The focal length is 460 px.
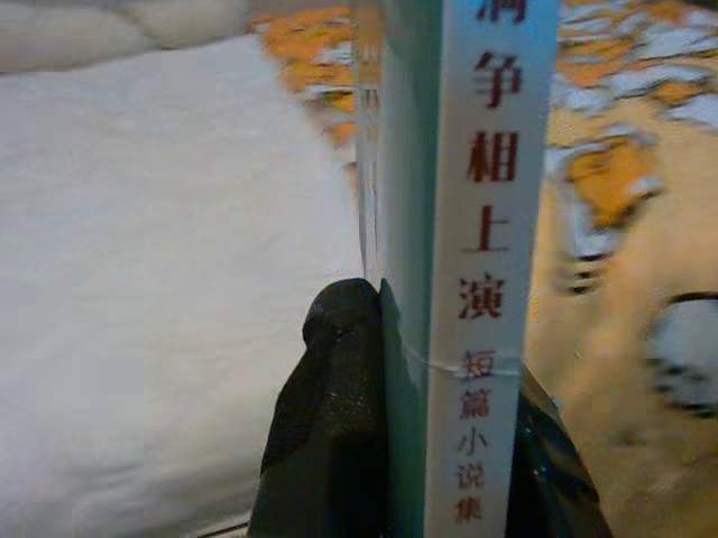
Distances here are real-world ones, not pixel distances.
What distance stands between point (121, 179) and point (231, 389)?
398 millimetres

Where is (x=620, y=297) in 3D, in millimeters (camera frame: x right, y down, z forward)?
(205, 22, 362)

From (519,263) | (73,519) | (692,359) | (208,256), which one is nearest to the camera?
(519,263)

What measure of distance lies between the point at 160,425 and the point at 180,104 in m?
0.656

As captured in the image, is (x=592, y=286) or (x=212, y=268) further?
(x=212, y=268)

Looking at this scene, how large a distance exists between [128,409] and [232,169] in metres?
0.348

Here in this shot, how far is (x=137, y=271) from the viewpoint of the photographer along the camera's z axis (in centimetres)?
43.8

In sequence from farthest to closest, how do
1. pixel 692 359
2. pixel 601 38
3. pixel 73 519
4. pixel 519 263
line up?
1. pixel 601 38
2. pixel 692 359
3. pixel 73 519
4. pixel 519 263

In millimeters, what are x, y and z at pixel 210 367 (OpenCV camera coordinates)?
(-116, 74, 347)

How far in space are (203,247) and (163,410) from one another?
18.3cm

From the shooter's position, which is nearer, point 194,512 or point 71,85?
point 194,512

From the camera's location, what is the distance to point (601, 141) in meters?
0.538

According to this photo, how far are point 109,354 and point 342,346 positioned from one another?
1.169ft

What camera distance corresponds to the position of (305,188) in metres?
0.533

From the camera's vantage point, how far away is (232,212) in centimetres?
50.8

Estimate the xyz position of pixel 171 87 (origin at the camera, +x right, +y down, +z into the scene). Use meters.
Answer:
(-0.372, -0.352, 0.882)

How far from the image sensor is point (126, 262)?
1.478 ft

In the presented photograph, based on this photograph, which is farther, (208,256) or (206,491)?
(208,256)

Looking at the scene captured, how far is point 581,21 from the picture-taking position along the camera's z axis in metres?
0.915

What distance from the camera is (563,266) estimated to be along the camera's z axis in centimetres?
37.1

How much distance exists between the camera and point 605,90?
2.193ft

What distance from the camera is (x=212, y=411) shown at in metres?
0.327

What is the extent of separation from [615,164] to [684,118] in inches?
6.90
